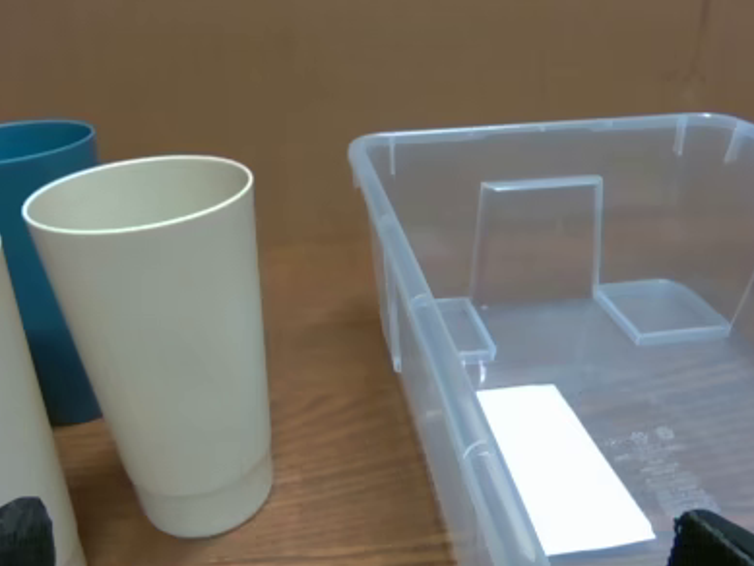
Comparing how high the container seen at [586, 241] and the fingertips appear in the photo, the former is higher.
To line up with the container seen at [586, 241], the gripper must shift right.
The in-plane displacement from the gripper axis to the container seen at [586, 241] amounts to 0.161 m right and 0.088 m down.
